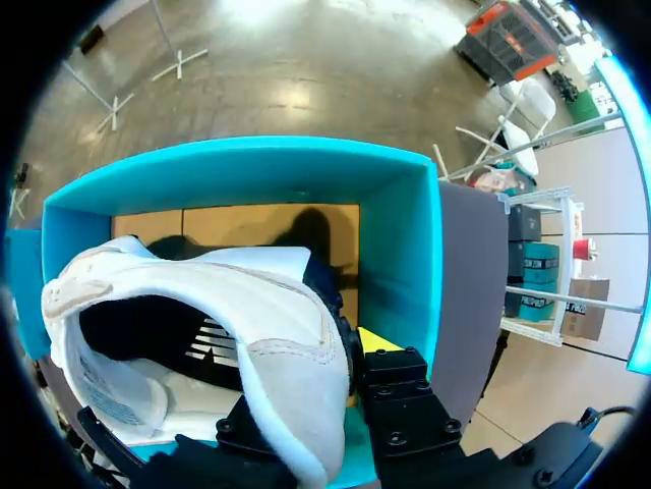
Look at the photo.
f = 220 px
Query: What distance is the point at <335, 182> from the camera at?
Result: 16.0 cm
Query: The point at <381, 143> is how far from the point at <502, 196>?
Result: 94.7 cm
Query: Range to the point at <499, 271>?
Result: 32.3 cm
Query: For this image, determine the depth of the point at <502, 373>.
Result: 117.4 cm
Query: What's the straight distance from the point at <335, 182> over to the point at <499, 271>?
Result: 36.0 cm
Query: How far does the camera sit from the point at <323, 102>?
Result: 103.3 cm
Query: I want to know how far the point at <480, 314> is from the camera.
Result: 31.1 cm
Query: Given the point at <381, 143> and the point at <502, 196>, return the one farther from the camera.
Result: The point at <381, 143>
